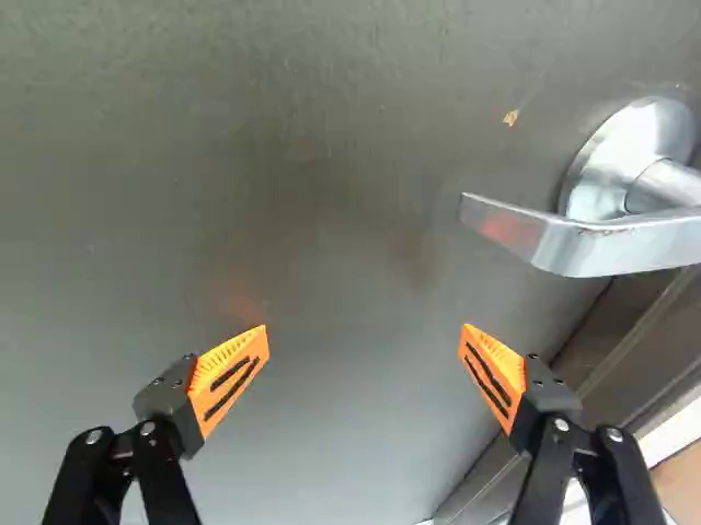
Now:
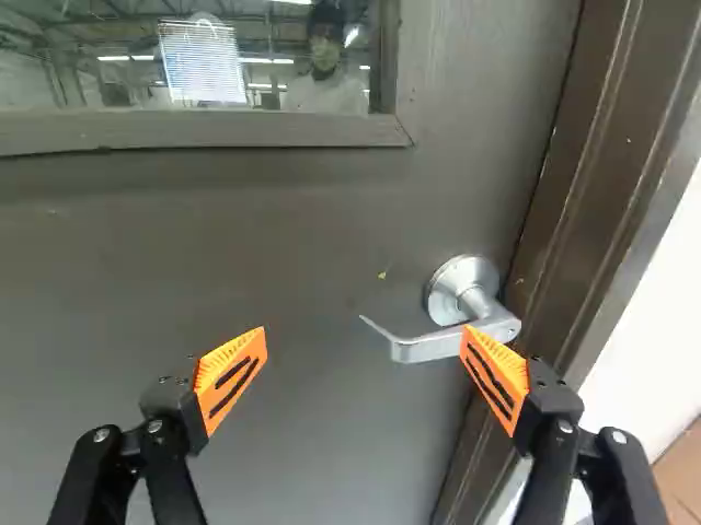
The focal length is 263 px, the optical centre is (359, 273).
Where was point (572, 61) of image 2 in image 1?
out of view
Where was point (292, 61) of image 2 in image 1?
out of view
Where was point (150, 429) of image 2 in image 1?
on the gripper
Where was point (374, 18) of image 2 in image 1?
out of view
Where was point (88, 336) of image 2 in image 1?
out of view
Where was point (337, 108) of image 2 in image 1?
out of view
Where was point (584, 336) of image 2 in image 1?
out of view
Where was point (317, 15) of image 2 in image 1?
out of view
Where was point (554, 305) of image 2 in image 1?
out of view
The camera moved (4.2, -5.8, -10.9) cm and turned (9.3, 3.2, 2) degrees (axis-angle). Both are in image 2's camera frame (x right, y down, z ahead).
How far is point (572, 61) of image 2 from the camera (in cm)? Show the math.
Same point in image 1: out of view, so can't triangulate
Estimated depth ≈ 20.6 cm
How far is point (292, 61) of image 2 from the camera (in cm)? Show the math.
Same point in image 1: out of view, so can't triangulate
Estimated depth ≈ 16.9 cm
